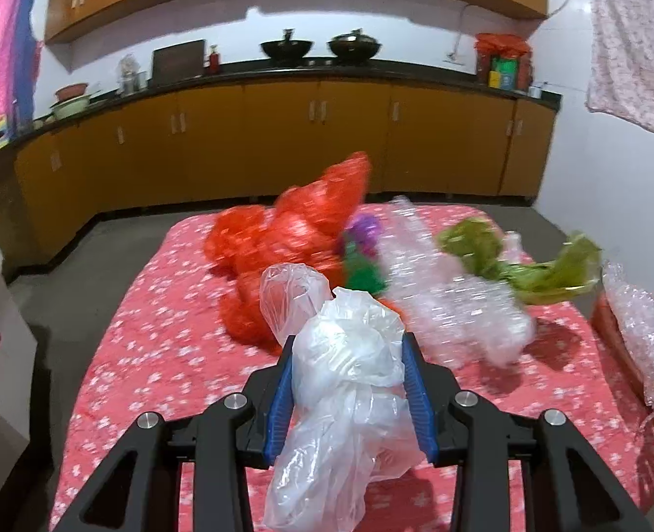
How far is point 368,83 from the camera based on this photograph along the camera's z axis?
4.371 ft

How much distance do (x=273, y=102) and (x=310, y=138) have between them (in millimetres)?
277

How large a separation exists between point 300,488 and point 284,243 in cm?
21.2

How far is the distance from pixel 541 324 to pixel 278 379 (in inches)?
11.96

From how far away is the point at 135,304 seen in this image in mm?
298

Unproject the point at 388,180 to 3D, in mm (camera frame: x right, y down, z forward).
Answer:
(343, -488, 1655)

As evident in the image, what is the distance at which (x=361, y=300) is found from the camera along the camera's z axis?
0.396 ft

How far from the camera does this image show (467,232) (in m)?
0.233

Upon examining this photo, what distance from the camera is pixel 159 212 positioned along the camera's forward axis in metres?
1.687

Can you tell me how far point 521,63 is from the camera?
143.9 centimetres

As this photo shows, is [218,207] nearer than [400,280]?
No

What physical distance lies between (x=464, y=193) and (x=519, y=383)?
5.749 feet

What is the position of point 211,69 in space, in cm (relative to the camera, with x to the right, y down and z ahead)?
(-79.4, -128.7, 159.1)

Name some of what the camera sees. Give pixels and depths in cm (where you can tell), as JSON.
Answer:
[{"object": "crumpled orange plastic bags", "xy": [299, 231], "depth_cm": 27.0}, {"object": "red floral-clothed table", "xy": [167, 340], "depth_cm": 25.9}, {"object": "white plastic bag", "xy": [342, 419]}]

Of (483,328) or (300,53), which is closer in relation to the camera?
(483,328)

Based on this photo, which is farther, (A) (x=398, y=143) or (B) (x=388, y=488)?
(A) (x=398, y=143)

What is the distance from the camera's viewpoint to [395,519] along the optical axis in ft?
0.438

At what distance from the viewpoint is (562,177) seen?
144.5cm
